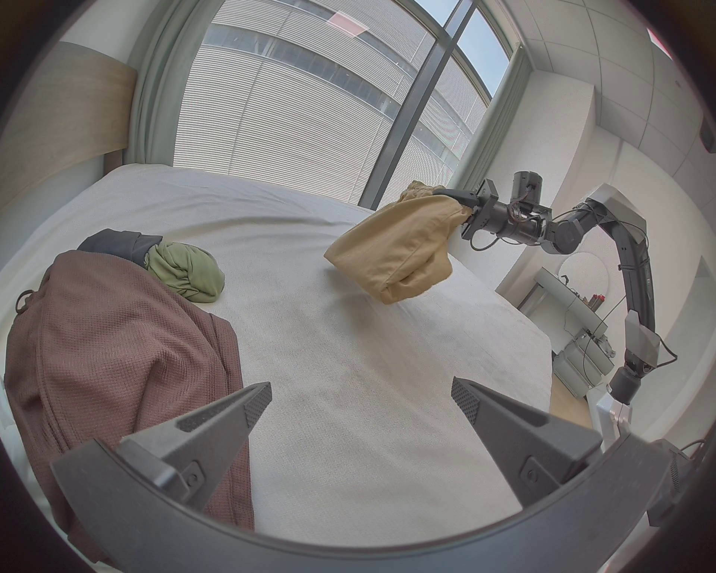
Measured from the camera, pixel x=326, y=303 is 335mm away.
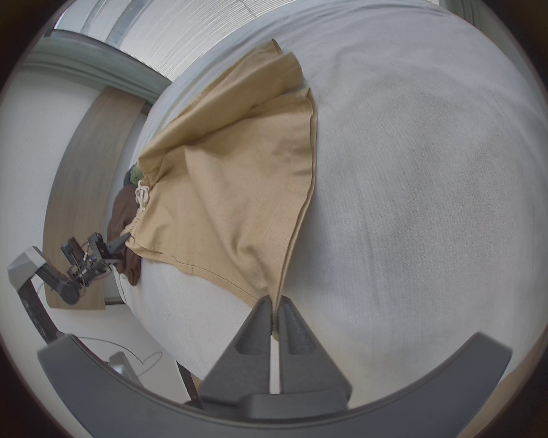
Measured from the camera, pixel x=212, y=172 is 158mm away.
